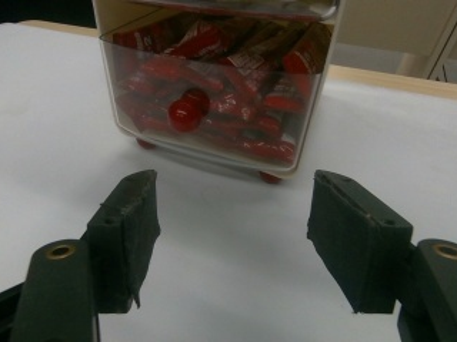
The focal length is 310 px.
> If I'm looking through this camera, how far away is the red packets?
Approx. 171 mm
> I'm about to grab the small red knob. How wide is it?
Approx. 17 mm
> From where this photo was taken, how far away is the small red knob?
Approx. 156 mm
